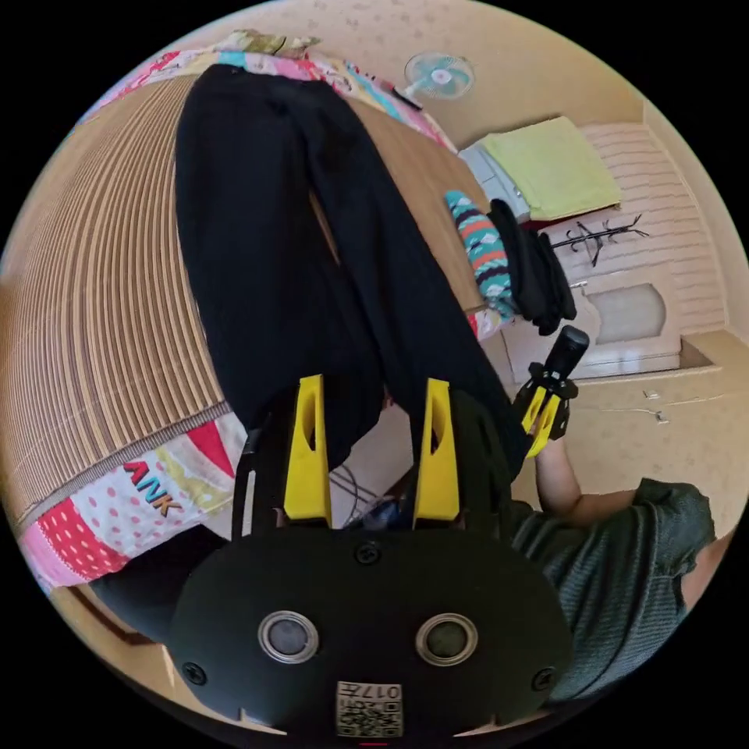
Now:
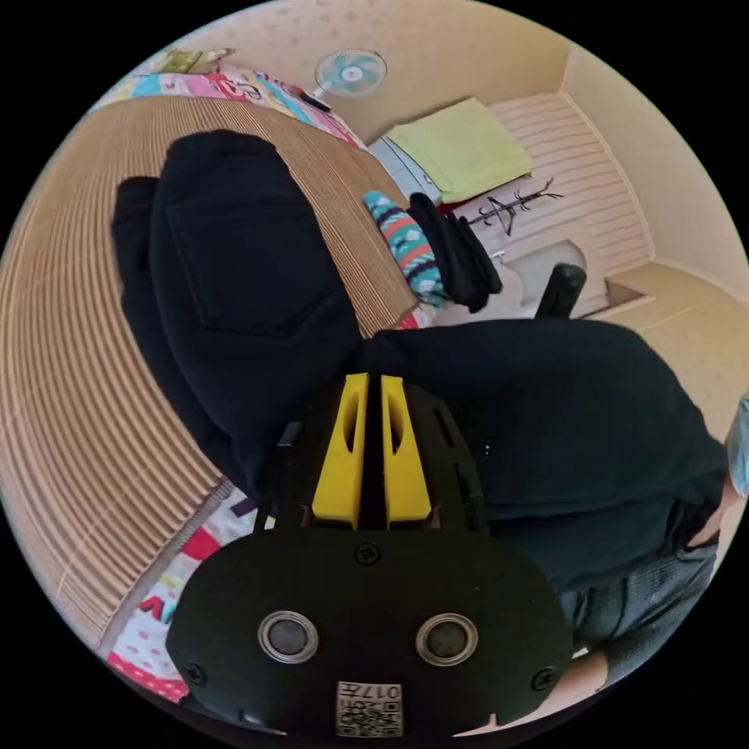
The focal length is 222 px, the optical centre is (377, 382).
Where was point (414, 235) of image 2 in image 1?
[490, 238]
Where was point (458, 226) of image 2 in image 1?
[538, 241]
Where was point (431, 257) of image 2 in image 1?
[503, 263]
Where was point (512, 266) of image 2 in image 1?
[593, 300]
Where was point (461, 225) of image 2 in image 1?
[542, 241]
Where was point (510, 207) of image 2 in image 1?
[598, 237]
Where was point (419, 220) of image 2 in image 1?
[498, 225]
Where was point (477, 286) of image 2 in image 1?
[550, 307]
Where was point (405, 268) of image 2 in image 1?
[476, 270]
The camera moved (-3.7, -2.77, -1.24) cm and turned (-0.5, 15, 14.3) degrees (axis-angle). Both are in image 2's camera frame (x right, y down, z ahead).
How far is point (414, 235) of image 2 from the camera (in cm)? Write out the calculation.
In image 1: (490, 238)
Lens distortion: too large to triangulate
Depth by eye: about 56.9 cm
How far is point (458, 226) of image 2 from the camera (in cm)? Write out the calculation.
In image 1: (538, 241)
Lens distortion: too large to triangulate
Depth by eye: about 76.8 cm
